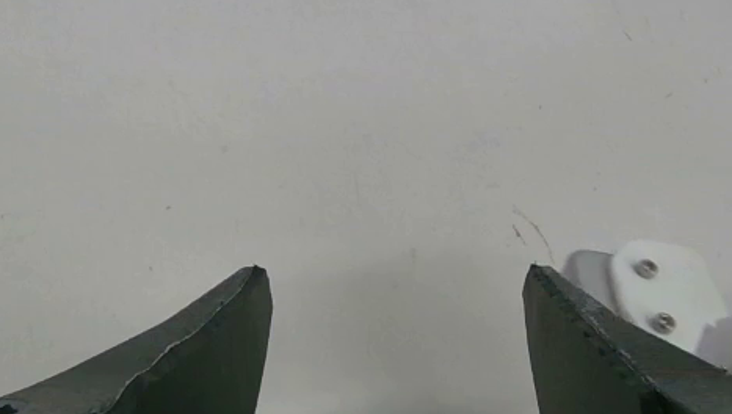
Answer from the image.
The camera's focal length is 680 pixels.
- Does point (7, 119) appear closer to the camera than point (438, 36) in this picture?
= yes
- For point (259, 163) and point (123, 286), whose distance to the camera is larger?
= point (259, 163)
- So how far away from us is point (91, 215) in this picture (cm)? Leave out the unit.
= 33.6
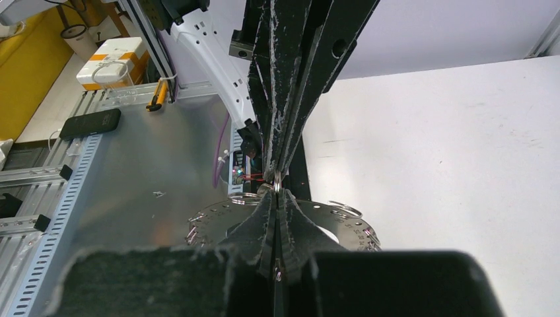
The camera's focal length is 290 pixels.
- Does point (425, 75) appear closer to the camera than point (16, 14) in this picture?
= no
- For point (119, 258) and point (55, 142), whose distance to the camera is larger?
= point (55, 142)
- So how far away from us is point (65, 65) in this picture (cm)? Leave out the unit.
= 228.2
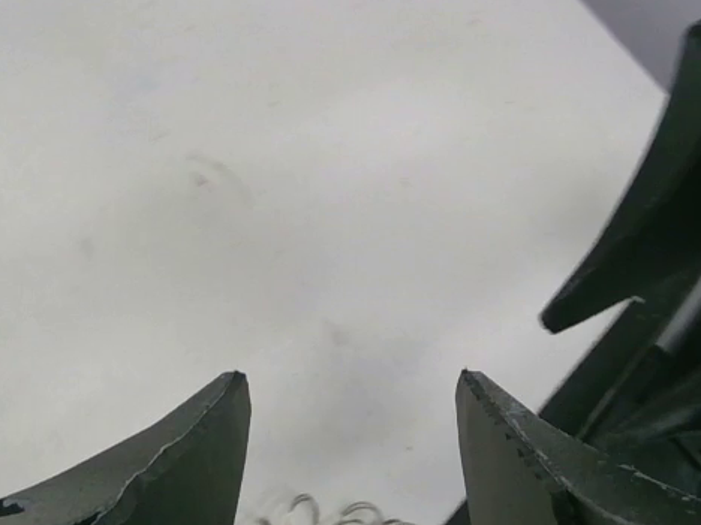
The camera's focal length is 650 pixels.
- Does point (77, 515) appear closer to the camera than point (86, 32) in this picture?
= yes
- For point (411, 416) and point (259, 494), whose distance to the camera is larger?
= point (411, 416)
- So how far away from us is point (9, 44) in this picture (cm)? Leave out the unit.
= 36.8
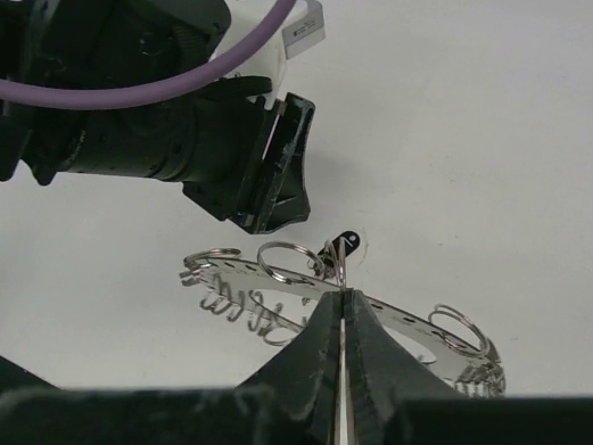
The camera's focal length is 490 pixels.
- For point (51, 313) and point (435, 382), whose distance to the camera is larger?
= point (51, 313)
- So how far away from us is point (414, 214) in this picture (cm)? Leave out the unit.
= 47.5
